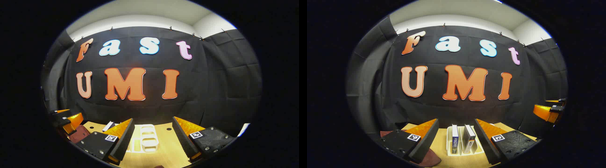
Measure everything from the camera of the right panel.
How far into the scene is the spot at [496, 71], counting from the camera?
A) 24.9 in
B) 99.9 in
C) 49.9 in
A

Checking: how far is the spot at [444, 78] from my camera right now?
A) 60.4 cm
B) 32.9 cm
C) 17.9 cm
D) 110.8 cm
A

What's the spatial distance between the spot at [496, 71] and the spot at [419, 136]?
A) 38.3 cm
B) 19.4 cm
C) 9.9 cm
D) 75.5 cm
D

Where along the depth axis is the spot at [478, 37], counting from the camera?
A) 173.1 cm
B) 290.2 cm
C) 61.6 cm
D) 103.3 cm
C

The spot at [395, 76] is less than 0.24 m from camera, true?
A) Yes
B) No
B

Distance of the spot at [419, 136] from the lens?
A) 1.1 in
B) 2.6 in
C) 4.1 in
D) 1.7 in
B

